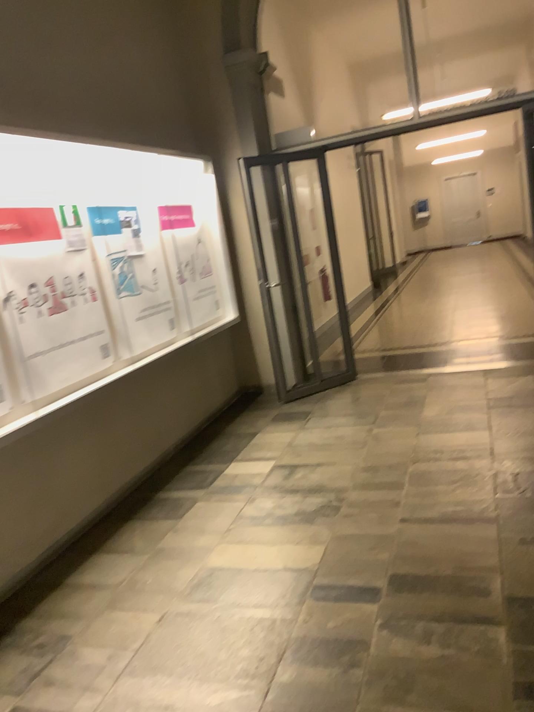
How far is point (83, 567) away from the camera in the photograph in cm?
297

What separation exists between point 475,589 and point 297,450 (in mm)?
1860

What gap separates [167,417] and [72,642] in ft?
6.72

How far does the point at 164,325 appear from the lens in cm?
429

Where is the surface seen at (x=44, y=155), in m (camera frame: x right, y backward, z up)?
(-1.19, -3.19, 1.03)

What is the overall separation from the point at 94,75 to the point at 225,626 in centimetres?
339

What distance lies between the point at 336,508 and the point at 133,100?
10.2 ft

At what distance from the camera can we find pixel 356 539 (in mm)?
2803

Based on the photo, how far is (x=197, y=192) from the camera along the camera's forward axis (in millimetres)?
4836

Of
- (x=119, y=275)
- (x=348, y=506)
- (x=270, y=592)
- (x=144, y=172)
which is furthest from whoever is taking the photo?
(x=144, y=172)

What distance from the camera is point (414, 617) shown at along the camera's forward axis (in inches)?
86.3

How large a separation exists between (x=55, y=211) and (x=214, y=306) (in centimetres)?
183

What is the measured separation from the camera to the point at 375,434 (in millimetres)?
4078

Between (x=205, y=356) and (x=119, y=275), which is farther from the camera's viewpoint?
(x=205, y=356)

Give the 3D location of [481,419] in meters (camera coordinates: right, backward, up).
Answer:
(1.42, -3.92, -0.47)

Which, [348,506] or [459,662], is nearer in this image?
[459,662]

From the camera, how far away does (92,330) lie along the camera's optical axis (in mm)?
3518

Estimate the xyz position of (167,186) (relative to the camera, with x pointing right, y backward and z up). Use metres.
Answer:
(-0.73, -4.42, 1.20)

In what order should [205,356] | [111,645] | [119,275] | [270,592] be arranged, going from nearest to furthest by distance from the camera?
[111,645] → [270,592] → [119,275] → [205,356]

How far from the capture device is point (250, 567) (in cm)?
273

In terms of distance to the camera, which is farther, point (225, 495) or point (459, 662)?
point (225, 495)

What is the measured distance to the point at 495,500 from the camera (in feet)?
9.50

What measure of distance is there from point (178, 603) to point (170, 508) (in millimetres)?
973
